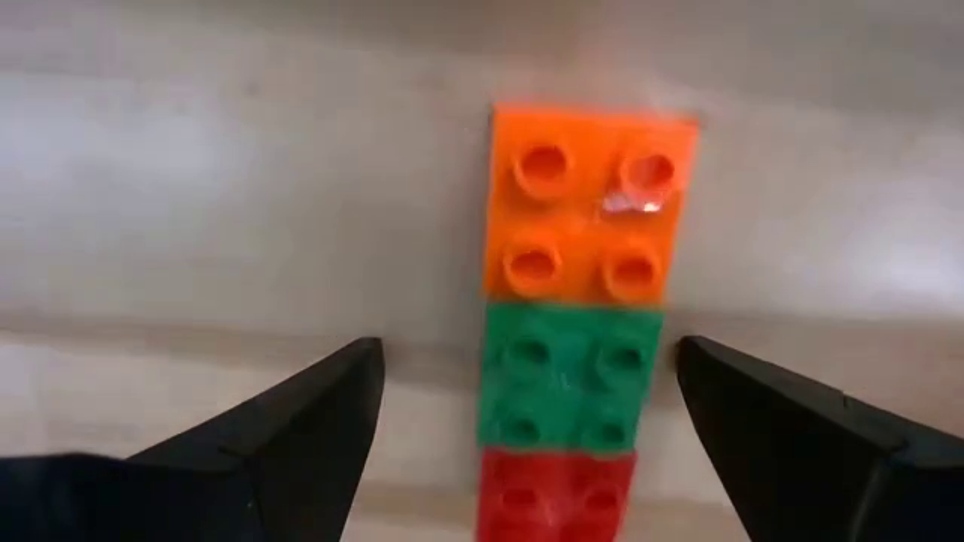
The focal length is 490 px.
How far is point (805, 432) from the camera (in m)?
0.070
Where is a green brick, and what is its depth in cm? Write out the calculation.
Pixel: (570, 356)
Edges: (483, 372), (648, 385)
Apparent size = √((648 - 483)² + (385 - 372)²) = 166 px
True size ≈ 3.0 cm
Depth = focal length × true size / apparent size = 490 × 3.0 / 166 = 8.9 cm
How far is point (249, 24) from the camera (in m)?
0.084
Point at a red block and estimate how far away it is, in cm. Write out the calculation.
Pixel: (553, 494)
Edges: (480, 495), (626, 499)
Apparent size = √((626 - 480)² + (499 - 495)²) = 146 px
True size ≈ 3.0 cm
Depth = focal length × true size / apparent size = 490 × 3.0 / 146 = 10.1 cm
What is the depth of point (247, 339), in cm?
10.8
